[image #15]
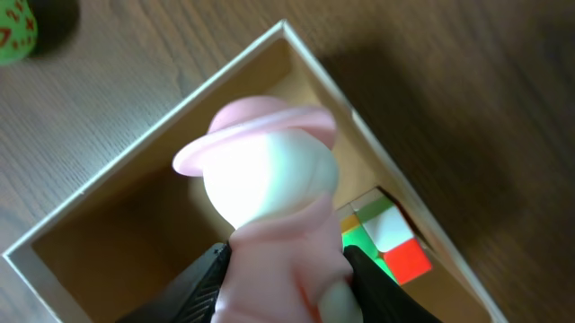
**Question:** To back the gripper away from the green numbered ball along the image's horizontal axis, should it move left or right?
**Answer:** Right.

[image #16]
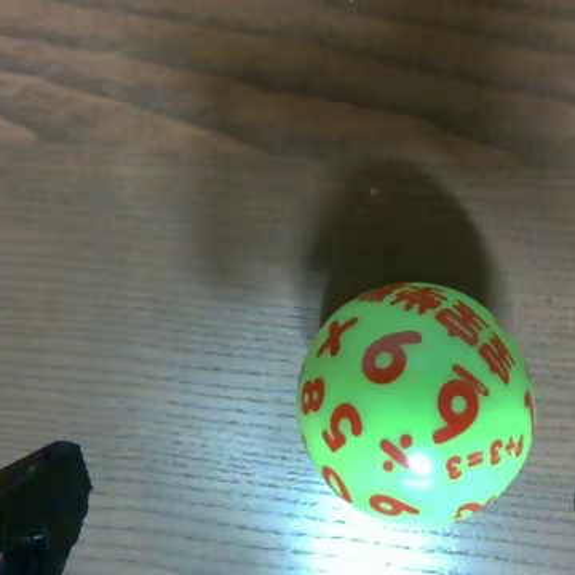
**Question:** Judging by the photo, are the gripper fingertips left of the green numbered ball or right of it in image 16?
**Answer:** Left.

